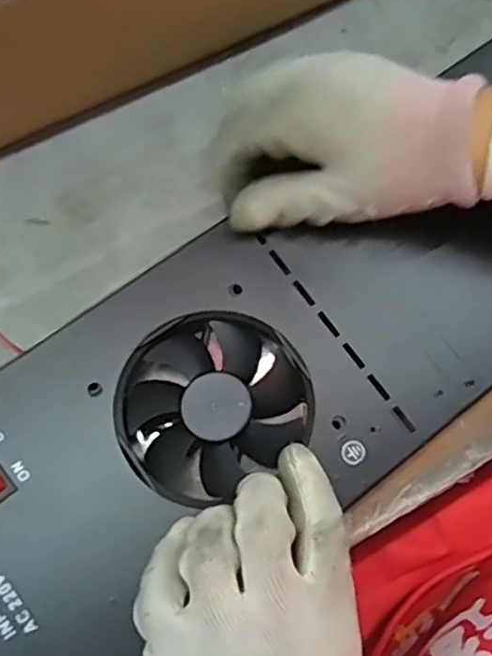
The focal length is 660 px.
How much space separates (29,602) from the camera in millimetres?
296

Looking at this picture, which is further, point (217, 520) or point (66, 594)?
point (66, 594)

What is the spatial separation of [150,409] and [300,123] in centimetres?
15.7

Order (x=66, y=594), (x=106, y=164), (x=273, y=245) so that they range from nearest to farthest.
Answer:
(x=66, y=594), (x=273, y=245), (x=106, y=164)

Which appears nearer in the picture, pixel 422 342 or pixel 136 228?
pixel 422 342

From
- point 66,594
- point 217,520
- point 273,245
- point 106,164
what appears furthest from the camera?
point 106,164

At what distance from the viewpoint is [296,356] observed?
323mm

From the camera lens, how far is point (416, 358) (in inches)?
12.67

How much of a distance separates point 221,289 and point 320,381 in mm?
67

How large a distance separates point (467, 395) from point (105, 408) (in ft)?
0.576

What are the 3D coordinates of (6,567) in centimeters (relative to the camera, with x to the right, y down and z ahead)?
(-10.4, 10.7, 29.9)

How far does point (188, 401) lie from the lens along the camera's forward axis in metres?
0.321

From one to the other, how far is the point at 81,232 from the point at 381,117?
6.73 inches

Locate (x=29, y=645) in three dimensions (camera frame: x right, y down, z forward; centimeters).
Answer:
(-9.2, 13.8, 29.1)

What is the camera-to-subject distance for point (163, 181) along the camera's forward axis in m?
0.374

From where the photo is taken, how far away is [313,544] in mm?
270

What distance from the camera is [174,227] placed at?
360mm

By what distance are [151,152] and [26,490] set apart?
7.54 inches

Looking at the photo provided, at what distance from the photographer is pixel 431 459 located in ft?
1.086

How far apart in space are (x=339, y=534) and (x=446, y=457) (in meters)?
0.089

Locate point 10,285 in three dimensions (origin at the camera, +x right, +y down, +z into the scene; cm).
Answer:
(-12.0, -2.1, 35.7)

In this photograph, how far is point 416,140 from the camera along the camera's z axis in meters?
0.297
